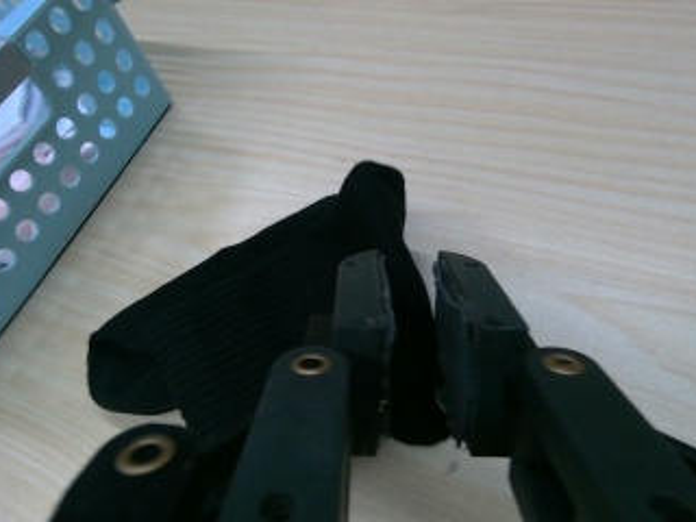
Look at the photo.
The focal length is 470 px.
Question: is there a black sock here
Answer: yes

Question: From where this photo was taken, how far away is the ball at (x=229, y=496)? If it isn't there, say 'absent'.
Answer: absent

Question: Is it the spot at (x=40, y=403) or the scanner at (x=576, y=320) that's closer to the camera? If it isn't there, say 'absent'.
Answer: absent

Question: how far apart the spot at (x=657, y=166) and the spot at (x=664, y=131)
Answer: approx 1.9 cm

